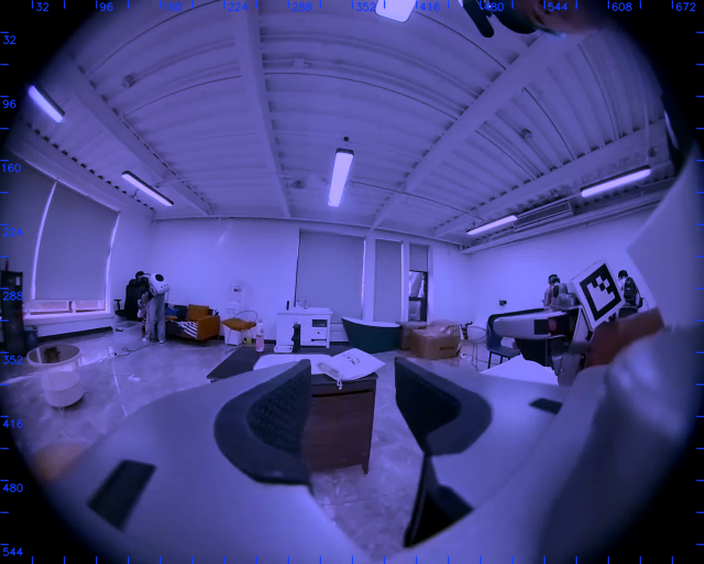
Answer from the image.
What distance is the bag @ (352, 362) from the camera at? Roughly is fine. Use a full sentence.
The depth of the bag @ (352, 362) is 0.8 metres.
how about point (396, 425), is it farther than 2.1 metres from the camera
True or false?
false
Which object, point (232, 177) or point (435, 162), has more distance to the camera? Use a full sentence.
Between point (232, 177) and point (435, 162), the more distant from the lens is point (232, 177).
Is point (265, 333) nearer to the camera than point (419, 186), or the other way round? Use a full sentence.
Between point (419, 186) and point (265, 333), the lens is nearest to point (419, 186).
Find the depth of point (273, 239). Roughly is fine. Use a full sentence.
Relative to the camera, point (273, 239) sits at a depth of 3.3 metres.
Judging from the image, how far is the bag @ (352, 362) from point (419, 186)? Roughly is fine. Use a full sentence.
The distance of the bag @ (352, 362) from point (419, 186) is about 2.7 metres.
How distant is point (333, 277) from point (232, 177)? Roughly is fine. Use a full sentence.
The distance of point (232, 177) from point (333, 277) is about 2.7 metres.
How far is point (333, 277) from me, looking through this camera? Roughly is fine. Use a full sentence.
The scene depth at point (333, 277) is 3.6 metres.
